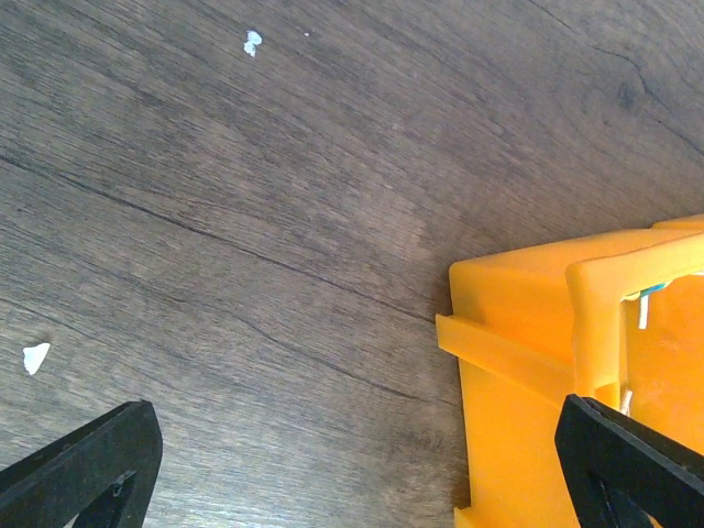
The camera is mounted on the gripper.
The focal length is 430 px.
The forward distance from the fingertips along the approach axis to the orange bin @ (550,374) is 2.4 centimeters.
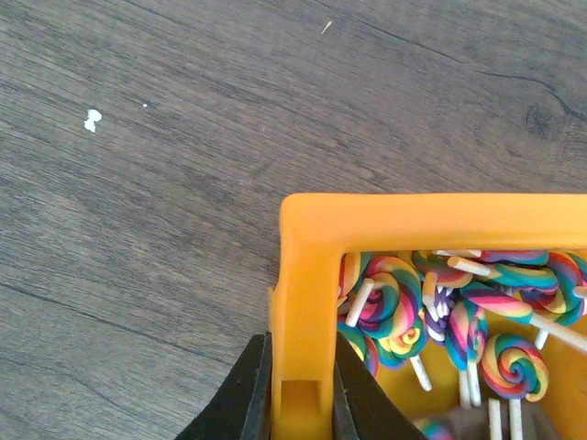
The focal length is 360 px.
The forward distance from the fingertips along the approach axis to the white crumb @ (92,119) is 6.3 centimeters.
